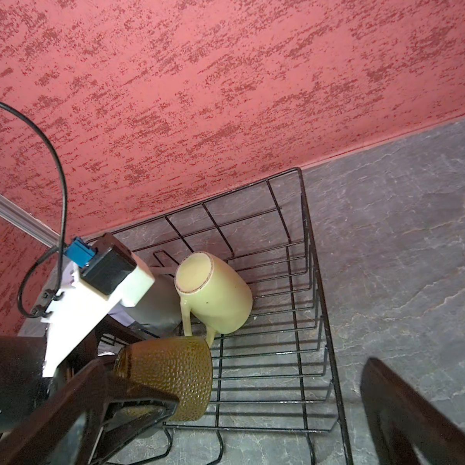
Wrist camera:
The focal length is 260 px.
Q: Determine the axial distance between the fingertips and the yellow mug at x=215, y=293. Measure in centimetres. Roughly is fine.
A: ~19 centimetres
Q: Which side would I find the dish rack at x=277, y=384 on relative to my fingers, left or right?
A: Right
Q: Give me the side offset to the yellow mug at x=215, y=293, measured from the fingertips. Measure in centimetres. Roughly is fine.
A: Left 2 centimetres
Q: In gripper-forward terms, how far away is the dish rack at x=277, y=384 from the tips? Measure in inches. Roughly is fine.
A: ~6 inches
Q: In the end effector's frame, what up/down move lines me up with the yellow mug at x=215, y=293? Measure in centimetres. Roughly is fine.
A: Down 12 centimetres
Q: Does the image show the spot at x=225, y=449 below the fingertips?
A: Yes
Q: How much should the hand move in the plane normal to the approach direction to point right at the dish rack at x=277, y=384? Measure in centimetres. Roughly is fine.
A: Right 6 centimetres / down 23 centimetres
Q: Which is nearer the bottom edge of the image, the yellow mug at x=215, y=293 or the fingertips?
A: The fingertips
